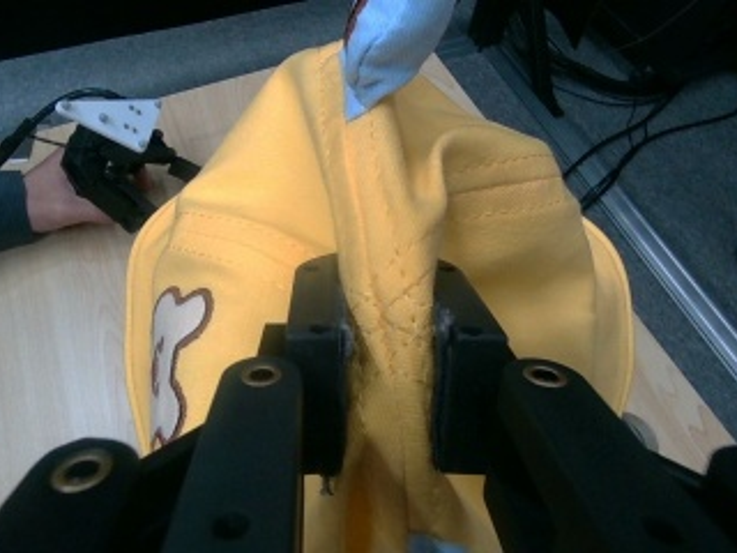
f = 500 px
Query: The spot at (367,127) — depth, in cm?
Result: 9.3
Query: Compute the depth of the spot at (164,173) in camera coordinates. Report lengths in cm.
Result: 52.7
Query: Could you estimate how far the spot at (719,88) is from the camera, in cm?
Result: 165.6
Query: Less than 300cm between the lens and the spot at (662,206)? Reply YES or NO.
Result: YES
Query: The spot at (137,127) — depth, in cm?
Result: 40.0
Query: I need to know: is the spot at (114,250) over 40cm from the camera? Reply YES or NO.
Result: YES
